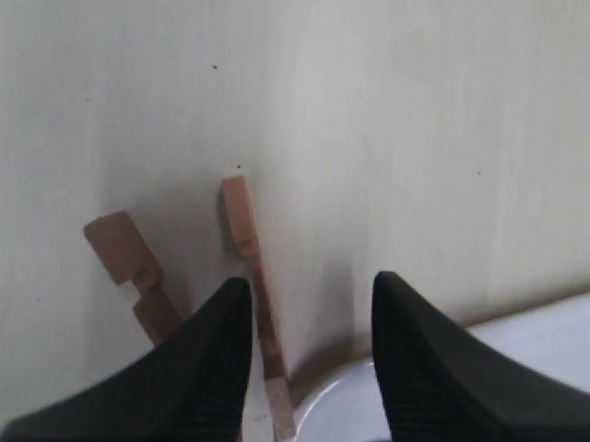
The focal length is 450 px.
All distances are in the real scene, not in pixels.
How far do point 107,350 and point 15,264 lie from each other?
3.8 cm

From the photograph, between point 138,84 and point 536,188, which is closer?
point 138,84

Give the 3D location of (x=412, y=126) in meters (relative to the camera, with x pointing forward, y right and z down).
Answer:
(0.153, 0.040, -0.026)

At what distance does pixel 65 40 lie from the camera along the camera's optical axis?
137 millimetres

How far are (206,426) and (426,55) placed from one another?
13.1 cm

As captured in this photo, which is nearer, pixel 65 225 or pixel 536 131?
pixel 65 225

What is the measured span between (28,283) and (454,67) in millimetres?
153

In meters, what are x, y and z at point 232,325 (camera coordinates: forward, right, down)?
(0.094, -0.013, 0.026)

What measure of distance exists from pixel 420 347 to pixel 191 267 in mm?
86

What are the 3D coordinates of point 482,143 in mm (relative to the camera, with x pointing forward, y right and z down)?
(157, 65, -20)

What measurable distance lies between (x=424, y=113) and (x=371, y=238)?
4.6 cm

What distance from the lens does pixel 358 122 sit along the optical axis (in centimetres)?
15.1

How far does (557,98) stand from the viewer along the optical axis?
161 mm

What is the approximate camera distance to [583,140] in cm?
16.3

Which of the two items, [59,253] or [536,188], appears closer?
[59,253]

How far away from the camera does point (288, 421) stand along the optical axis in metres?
0.148

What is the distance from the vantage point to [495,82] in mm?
157

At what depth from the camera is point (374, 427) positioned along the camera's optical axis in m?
0.154

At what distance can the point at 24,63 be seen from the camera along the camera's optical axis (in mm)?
135

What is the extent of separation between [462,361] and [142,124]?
0.366 feet

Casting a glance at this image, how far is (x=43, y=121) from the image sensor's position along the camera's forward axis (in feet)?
0.450
